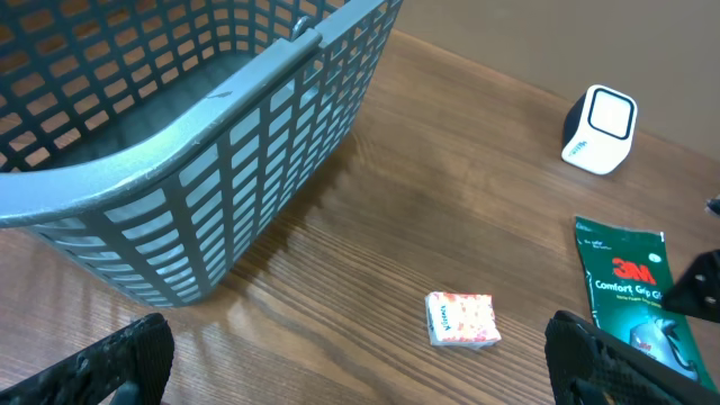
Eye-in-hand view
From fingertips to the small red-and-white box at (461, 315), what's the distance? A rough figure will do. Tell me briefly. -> About 33 centimetres straight-line.
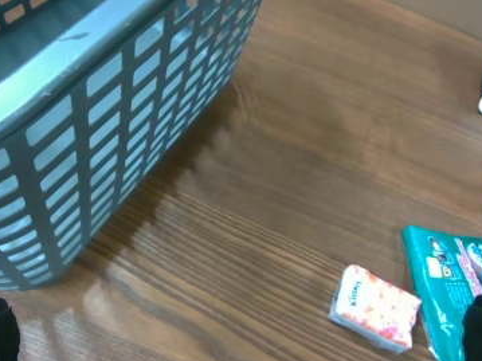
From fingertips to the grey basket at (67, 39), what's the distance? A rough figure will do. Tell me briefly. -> About 12 centimetres straight-line.
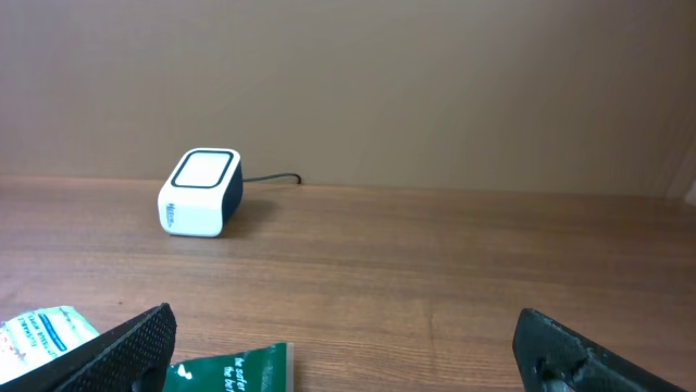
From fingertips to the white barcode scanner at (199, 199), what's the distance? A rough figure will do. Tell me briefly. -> About 41 centimetres straight-line.
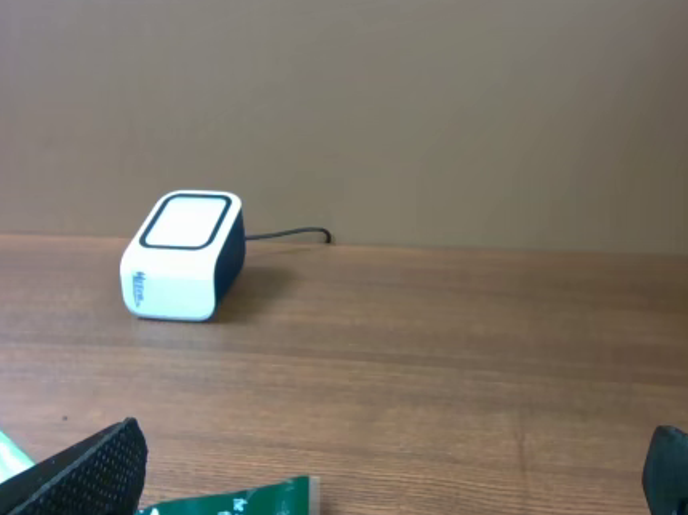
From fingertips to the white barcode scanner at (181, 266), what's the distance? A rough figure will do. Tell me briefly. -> About 41 centimetres straight-line.
